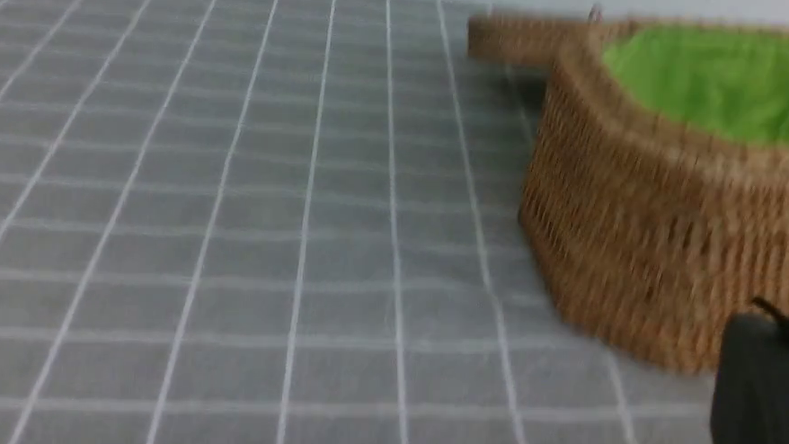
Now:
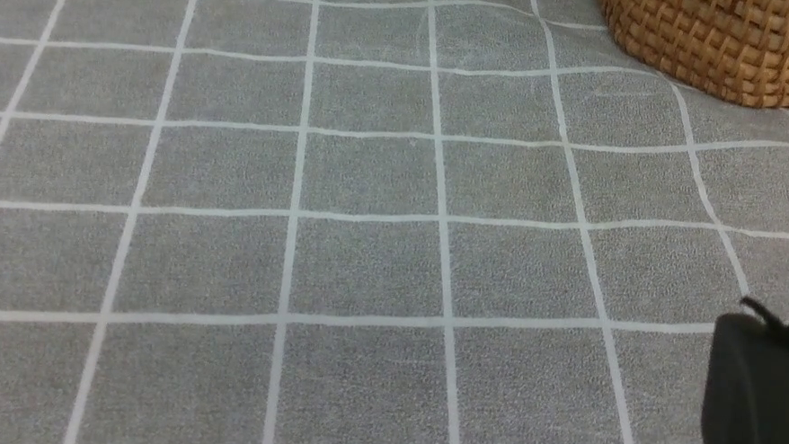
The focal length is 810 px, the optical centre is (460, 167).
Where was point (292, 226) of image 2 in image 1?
out of view
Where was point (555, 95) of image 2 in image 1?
[505, 368]
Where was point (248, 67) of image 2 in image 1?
[238, 353]
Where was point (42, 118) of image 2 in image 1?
[58, 408]
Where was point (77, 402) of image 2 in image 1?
out of view
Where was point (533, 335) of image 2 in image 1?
out of view
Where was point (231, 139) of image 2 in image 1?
[221, 424]
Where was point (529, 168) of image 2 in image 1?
out of view
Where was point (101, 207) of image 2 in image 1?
out of view
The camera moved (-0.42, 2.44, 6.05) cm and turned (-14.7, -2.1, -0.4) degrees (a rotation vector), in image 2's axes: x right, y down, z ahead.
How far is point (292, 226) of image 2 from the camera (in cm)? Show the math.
In image 1: out of view, so can't triangulate
Estimated depth ≈ 25.2 cm
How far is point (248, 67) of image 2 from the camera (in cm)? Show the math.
In image 1: (238, 353)
Lens distortion: small
Corrected for the turn = (238, 353) rotated by (14.7, 2.1, 0.4) degrees = (274, 140)
Shift in y = 140 - 67 = 73 px
Pixels from centre = 140 - 167 = -27 px
Depth = (focal length * move down - pixels from centre * move ahead) / shift = (810 * 2.44 - (-27) * 6.05) / 73 = (1976.4 - (-163.35)) / 73 = 2139.75 / 73 = 29.3 cm
